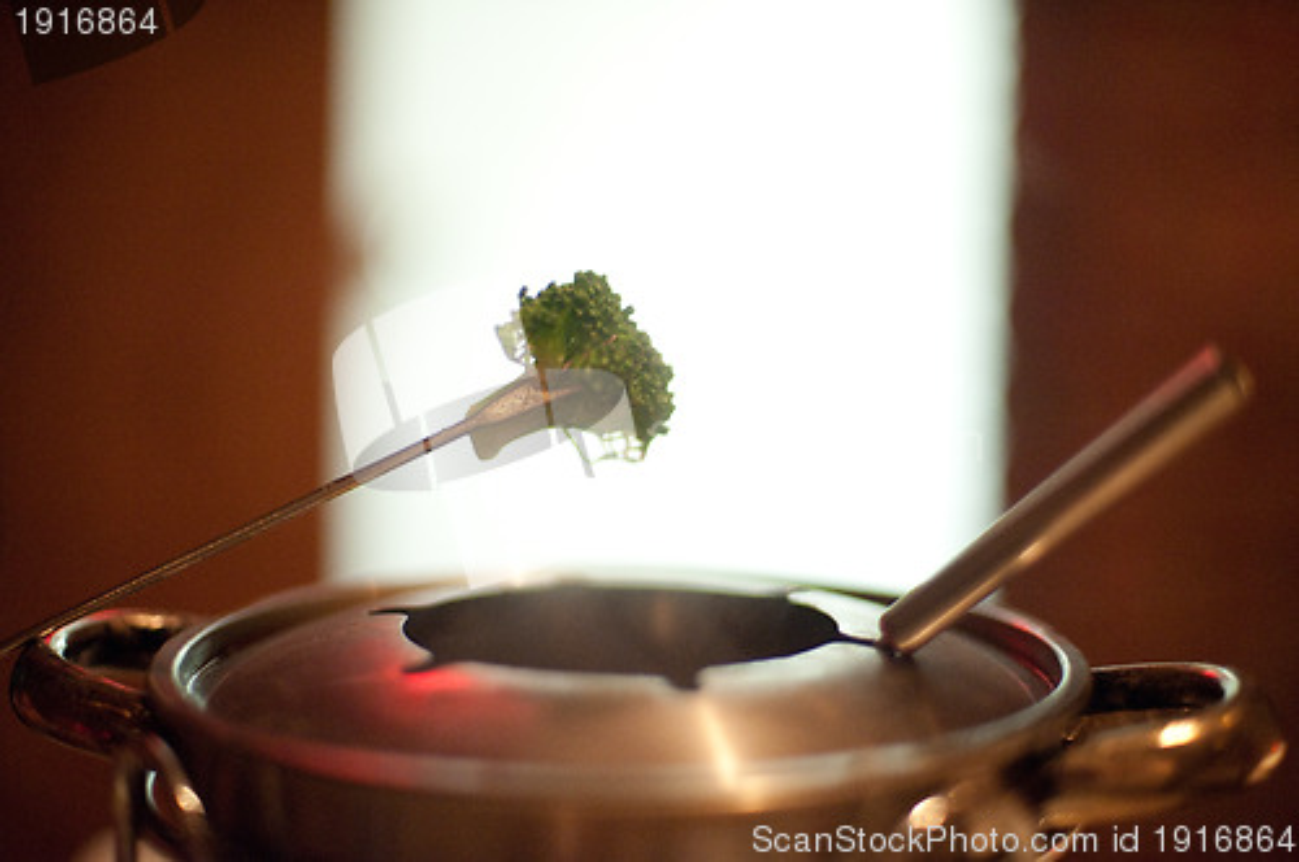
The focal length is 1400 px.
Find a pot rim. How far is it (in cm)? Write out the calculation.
Pixel: (617, 780)
Edge pixels: (157, 710), (1061, 741)
Size in pixels = sqrt((1061 - 157)^2 + (741 - 710)^2) = 905 px
True size: about 15.4 cm
Distance = focal length * true size / size in pixels = 1400 * 15.4 / 905 = 23.8 cm
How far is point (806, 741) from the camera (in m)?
0.260
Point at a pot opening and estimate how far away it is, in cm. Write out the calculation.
Pixel: (617, 632)
Edge pixels: (378, 611), (866, 642)
Size in pixels = sqrt((866 - 378)^2 + (642 - 611)^2) = 489 px
True size: about 11.2 cm
Distance = focal length * true size / size in pixels = 1400 * 11.2 / 489 = 32.1 cm
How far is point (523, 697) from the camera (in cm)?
27.0
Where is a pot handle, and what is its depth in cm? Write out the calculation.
Pixel: (1160, 743)
Edge pixels: (1048, 793), (1269, 707)
Size in pixels = sqrt((1269 - 1048)^2 + (793 - 707)^2) = 237 px
True size: about 4.4 cm
Distance = focal length * true size / size in pixels = 1400 * 4.4 / 237 = 26.0 cm
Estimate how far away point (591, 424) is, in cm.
31.7
